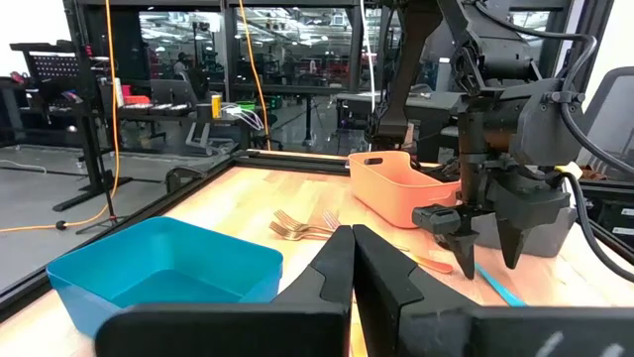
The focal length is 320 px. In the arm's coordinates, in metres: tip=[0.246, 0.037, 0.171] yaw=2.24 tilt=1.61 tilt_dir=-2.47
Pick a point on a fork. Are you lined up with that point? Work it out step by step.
Fork: pixel (443, 268)
Going straight down, the gripper lands: below the image
Offset right in the image ≈ 0.160 m
Offset up in the image ≈ 0.265 m
Image right, in the arm's axes = (cos(yaw), sin(yaw)) = (cos(2.24), sin(2.24)) = (-0.620, 0.784)
Image up, in the arm's axes = (-sin(yaw), cos(yaw)) = (-0.784, -0.620)
Move = offset right · image right + offset up · image up = 0.160 · (-0.620, 0.784) + 0.265 · (-0.784, -0.620) = (-0.307, -0.039) m
Goal = tip + move = (0.246, 0.037) + (-0.307, -0.039) = (-0.061, -0.002) m
Distance to move = √((-0.307)² + (-0.039)²) = 0.309 m
Lined up (within 0.02 m)? 0.309 ≥ 0.02, so no
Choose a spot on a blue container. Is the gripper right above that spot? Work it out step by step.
Blue container: pixel (168, 262)
Going straight down, the gripper lands: below the image
Offset right in the image ≈ -0.188 m
Offset up in the image ≈ 0.246 m
Image right, in the arm's axes = (cos(yaw), sin(yaw)) = (cos(2.24), sin(2.24)) = (-0.620, 0.784)
Image up, in the arm's axes = (-sin(yaw), cos(yaw)) = (-0.784, -0.620)
Move = offset right · image right + offset up · image up = -0.188 · (-0.620, 0.784) + 0.246 · (-0.784, -0.620) = (-0.076, -0.300) m
Goal = tip + move = (0.246, 0.037) + (-0.076, -0.300) = (0.170, -0.263) m
Distance to move = √((-0.076)² + (-0.300)²) = 0.309 m
Lined up (within 0.02 m)? 0.309 ≥ 0.02, so no
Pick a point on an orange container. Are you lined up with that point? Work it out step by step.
Orange container: pixel (392, 187)
Going straight down, the gripper lands: below the image
Offset right in the image ≈ 0.109 m
Offset up in the image ≈ 0.379 m
Image right, in the arm's axes = (cos(yaw), sin(yaw)) = (cos(2.24), sin(2.24)) = (-0.620, 0.784)
Image up, in the arm's axes = (-sin(yaw), cos(yaw)) = (-0.784, -0.620)
Move = offset right · image right + offset up · image up = 0.109 · (-0.620, 0.784) + 0.379 · (-0.784, -0.620) = (-0.365, -0.150) m
Goal = tip + move = (0.246, 0.037) + (-0.365, -0.150) = (-0.119, -0.113) m
Distance to move = √((-0.365)² + (-0.150)²) = 0.395 m
Lined up (within 0.02 m)? 0.395 ≥ 0.02, so no
